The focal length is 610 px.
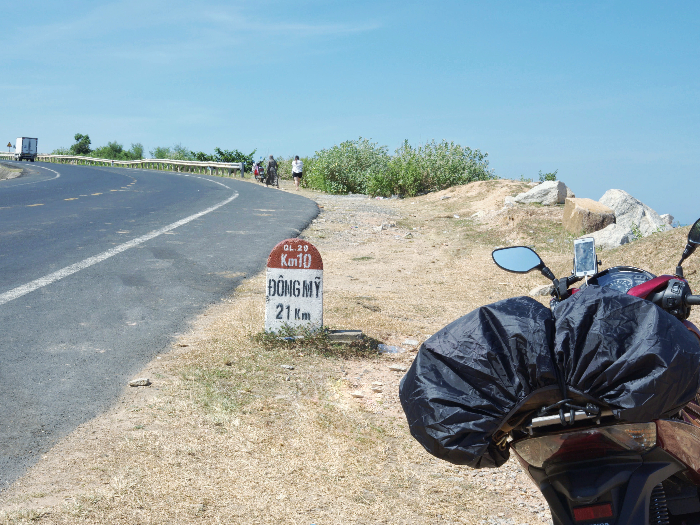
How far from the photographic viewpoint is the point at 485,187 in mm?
22293

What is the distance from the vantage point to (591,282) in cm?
238

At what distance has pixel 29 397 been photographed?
13.8 feet

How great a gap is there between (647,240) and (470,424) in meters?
10.3

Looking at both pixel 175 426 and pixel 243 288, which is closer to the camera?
pixel 175 426

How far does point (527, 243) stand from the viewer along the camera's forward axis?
44.6ft

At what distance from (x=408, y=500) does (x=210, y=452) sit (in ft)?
3.89

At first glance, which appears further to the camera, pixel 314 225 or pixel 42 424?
pixel 314 225

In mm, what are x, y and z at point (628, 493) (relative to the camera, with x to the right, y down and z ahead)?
(741, 613, 1630)

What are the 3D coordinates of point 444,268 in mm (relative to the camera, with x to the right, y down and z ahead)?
(1705, 100, 11054)

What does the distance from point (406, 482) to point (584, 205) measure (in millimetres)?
11747

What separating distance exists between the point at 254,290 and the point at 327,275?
75.4 inches

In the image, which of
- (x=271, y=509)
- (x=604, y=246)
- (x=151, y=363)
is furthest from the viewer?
(x=604, y=246)

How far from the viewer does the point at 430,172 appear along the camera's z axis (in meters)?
26.1

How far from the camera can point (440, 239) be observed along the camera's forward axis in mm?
14676

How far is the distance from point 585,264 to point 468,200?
63.3 ft

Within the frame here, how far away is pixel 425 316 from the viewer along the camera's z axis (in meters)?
7.41

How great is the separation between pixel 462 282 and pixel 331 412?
18.9 feet

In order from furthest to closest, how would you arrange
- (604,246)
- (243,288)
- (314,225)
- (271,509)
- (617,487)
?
(314,225), (604,246), (243,288), (271,509), (617,487)

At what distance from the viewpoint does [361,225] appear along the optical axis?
53.6ft

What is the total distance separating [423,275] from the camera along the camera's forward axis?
10.2 metres

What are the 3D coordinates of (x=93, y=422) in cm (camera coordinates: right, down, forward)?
(-163, 102, 387)

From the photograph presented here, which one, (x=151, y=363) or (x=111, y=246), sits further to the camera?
(x=111, y=246)
